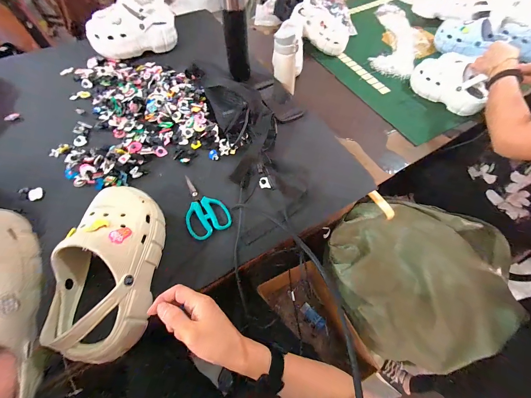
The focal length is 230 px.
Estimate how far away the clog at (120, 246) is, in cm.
35.8
